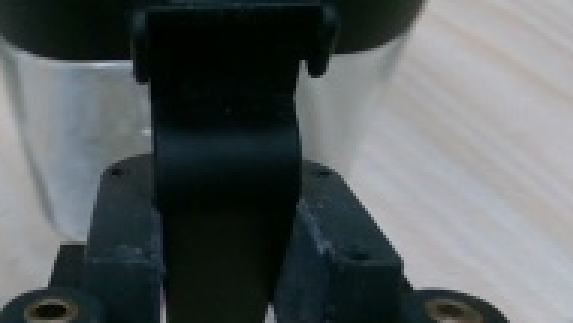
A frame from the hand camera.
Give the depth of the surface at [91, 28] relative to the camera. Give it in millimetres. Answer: about 78 mm
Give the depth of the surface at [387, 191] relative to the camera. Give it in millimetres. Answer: about 175 mm
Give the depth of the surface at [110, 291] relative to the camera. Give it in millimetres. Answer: about 70 mm
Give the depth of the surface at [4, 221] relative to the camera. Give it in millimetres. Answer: about 151 mm
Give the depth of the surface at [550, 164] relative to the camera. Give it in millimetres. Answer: about 188 mm
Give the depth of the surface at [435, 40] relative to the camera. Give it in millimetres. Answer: about 207 mm
